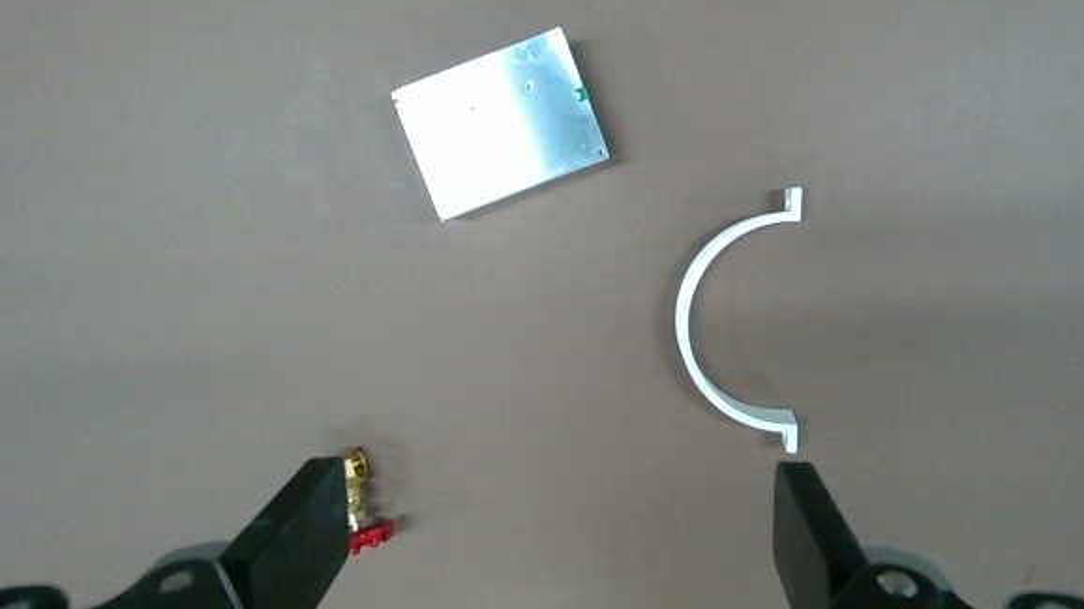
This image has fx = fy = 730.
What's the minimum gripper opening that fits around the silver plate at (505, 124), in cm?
It's about 13.0 cm across.
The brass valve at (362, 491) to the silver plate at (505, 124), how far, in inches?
About 12.1 in apart.
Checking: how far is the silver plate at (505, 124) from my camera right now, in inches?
About 20.3 in.
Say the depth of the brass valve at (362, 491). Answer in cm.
Maybe 56.6 cm.
